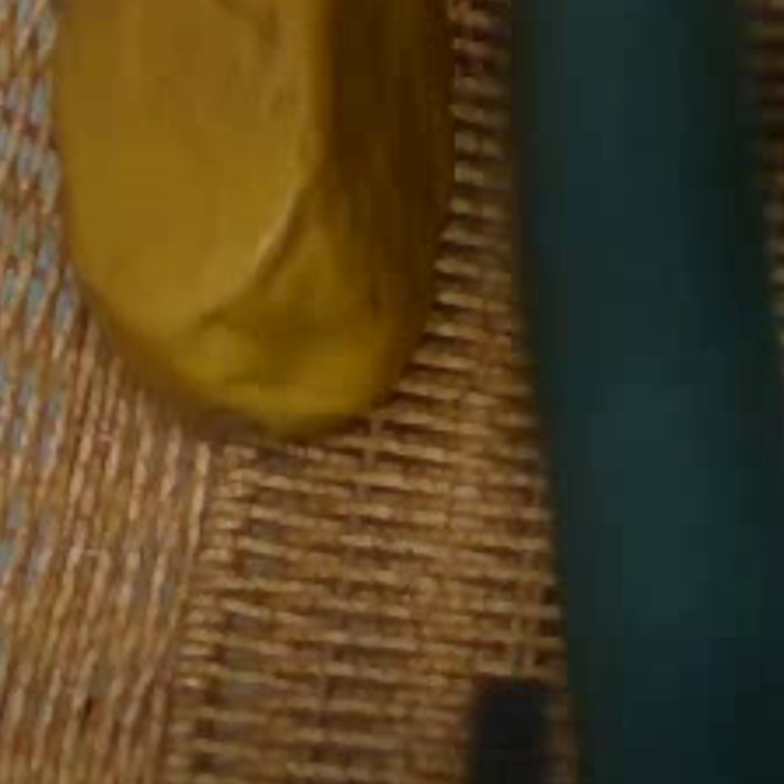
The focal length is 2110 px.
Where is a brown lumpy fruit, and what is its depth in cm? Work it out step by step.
Location: (264, 141)
Endpoints: (57, 152), (453, 152)
Size in the image = 453 − 57 = 396 px
Actual size ≈ 6.1 cm
Depth = focal length × actual size / size in the image = 2110 × 6.1 / 396 = 32.5 cm
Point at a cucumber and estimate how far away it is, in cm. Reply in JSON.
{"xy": [670, 456], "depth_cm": 26.0}
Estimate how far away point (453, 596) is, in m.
0.338
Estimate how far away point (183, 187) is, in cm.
31.6
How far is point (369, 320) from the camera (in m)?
0.326
